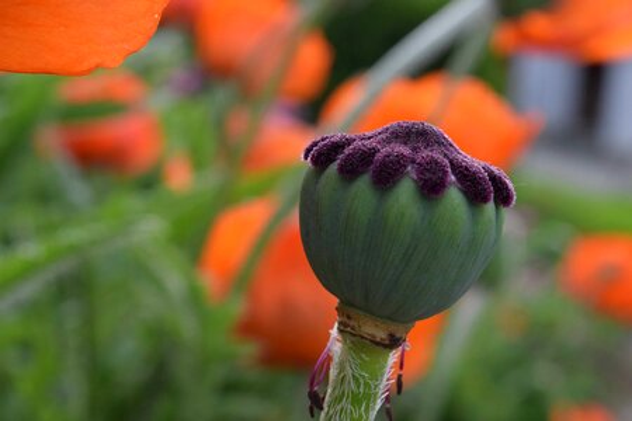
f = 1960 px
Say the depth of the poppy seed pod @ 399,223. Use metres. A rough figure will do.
0.26
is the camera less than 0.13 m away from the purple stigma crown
No.
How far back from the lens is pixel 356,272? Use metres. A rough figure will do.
0.27
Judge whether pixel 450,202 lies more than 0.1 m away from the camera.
Yes.
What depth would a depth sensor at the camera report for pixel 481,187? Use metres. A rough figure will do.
0.27
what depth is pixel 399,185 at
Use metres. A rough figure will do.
0.26
